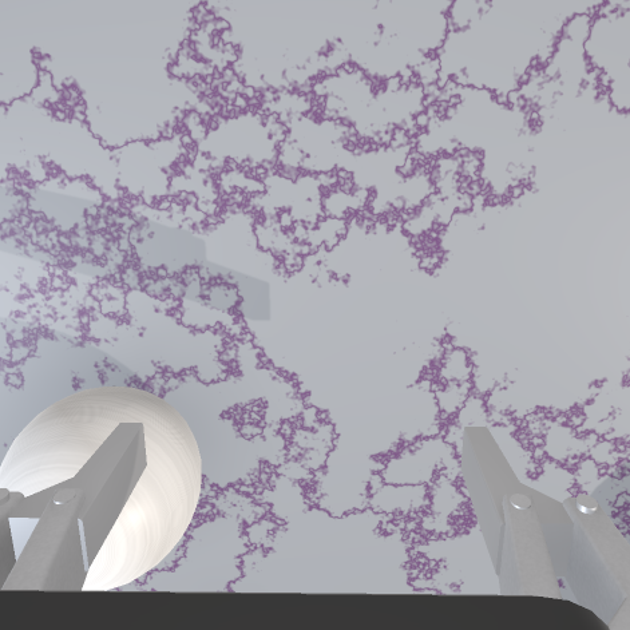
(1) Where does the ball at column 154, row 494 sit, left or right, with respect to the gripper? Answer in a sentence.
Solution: Relative to my fingers, the ball at column 154, row 494 is on my left.
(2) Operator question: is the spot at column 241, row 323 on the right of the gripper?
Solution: No.
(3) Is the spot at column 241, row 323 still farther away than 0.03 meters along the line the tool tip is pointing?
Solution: Yes.
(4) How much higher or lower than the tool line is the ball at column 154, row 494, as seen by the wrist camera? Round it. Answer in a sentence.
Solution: In the gripper's frame, the ball at column 154, row 494 sits relative to its pointing line, up or down, at 0.02 meters down.
